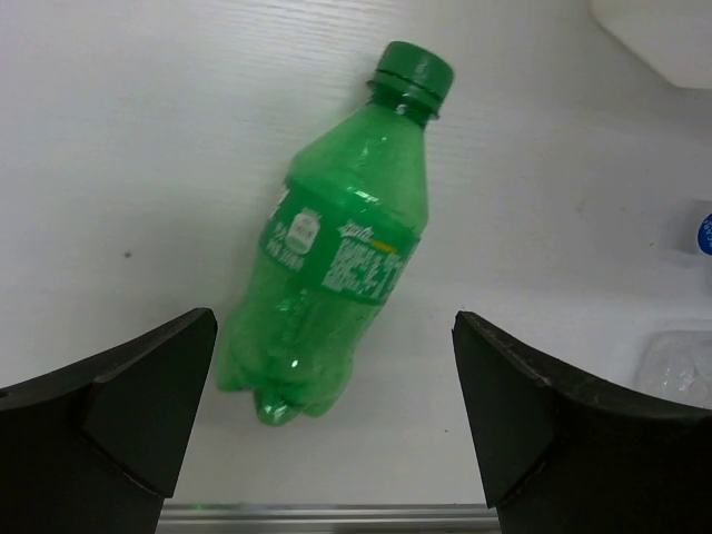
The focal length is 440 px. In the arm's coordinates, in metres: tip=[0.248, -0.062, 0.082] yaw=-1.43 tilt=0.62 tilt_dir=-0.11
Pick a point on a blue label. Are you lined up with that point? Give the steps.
Blue label: at (705, 228)
Spot straight below the gripper: (326, 305)
Offset right in the picture ~ 0.212 m
Offset up in the picture ~ 0.014 m
Picture right, in the arm's axes = (cos(yaw), sin(yaw)) = (cos(-1.43), sin(-1.43)) = (0.140, -0.990)
Picture up, in the arm's axes = (-sin(yaw), cos(yaw)) = (0.990, 0.140)
Move = offset right * picture right + offset up * picture up = 0.212 * (0.140, -0.990) + 0.014 * (0.990, 0.140) = (0.044, -0.208) m
Target = tip + move = (0.248, -0.062) + (0.044, -0.208) = (0.292, -0.270) m
Length of the move = sqrt(0.044**2 + (-0.208)**2) = 0.213 m
Lined up (within 0.02 m)? 0.213 >= 0.02, so no
